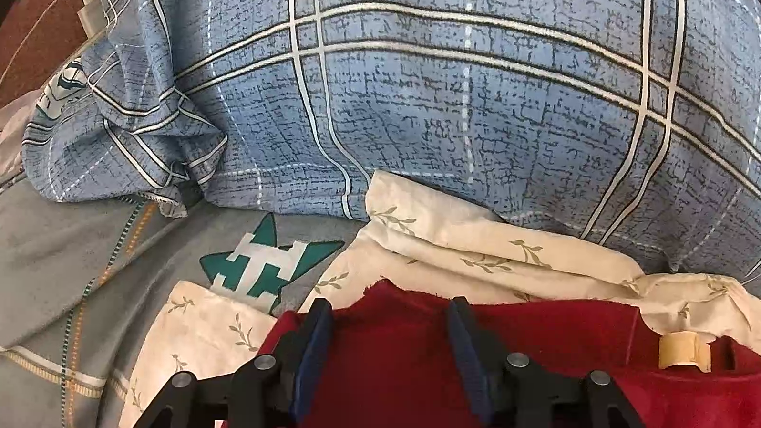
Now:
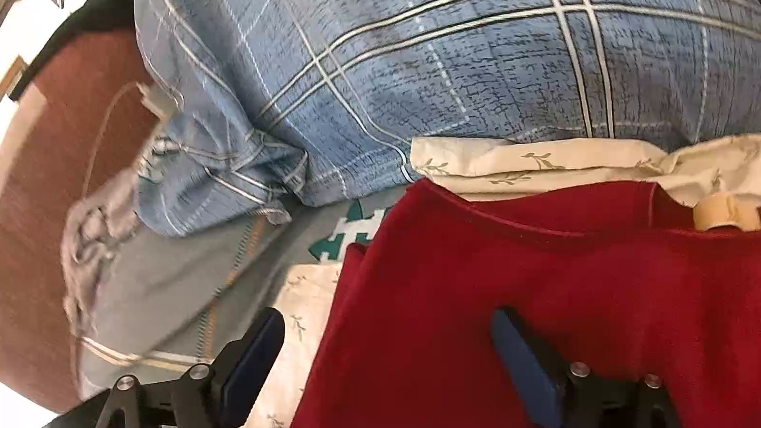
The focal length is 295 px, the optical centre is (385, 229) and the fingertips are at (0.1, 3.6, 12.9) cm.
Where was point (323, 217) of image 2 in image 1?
[225, 223]
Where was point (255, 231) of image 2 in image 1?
[141, 220]
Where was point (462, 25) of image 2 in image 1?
[525, 67]
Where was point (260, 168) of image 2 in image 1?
[166, 140]
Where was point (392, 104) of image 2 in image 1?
[374, 122]
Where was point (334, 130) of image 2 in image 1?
[274, 124]
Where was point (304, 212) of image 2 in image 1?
[203, 209]
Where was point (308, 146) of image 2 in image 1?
[231, 131]
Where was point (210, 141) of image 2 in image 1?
[121, 86]
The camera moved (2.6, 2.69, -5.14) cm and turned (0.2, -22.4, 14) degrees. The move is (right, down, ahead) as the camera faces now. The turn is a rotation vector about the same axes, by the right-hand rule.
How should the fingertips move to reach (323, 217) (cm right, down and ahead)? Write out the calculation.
Match in image 1: (225, 223)
Lens distortion: too large to triangulate
Depth ≈ 28.5 cm
Right of the camera = (x - centre x) * depth / focal length = (323 - 385) * 28.5 / 295 = -6.0 cm
Down from the camera = (y - centre y) * depth / focal length = (217 - 229) * 28.5 / 295 = -1.2 cm
Offset = (right, down, depth) - fingertips = (-6.0, -1.2, 28.5) - (0.1, 3.6, 12.9) = (-6.1, -4.8, 15.6) cm
Between the fingers? no
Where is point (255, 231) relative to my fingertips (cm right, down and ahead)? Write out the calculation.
Match in image 1: (141, 220)
Lens distortion: too large to triangulate
Depth ≈ 27.2 cm
Right of the camera ≈ -12.9 cm
Down from the camera ≈ 0.2 cm
Offset = (right, down, depth) - fingertips = (-12.9, 0.2, 27.2) - (0.1, 3.6, 12.9) = (-13.0, -3.4, 14.3) cm
Between the fingers? no
